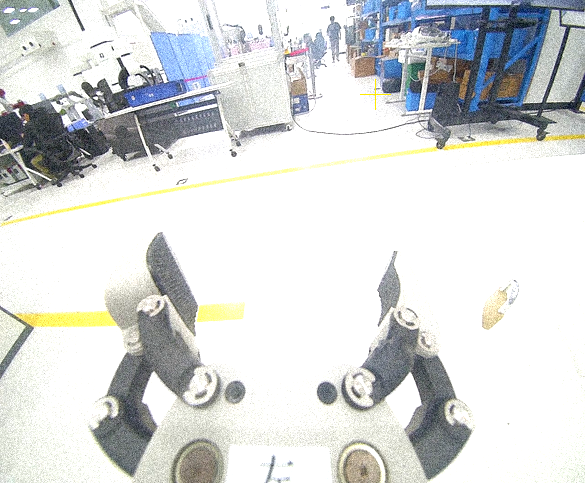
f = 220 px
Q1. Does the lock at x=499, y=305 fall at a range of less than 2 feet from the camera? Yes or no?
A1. Yes

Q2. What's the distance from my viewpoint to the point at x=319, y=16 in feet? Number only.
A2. 16.6

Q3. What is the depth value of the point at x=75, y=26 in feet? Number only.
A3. 11.4

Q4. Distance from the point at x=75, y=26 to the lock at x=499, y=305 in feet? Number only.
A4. 22.0

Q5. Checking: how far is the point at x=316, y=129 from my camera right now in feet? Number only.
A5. 9.4

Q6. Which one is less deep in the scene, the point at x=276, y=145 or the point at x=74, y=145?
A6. point at x=276, y=145

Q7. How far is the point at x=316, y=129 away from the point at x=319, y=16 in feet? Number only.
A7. 15.2

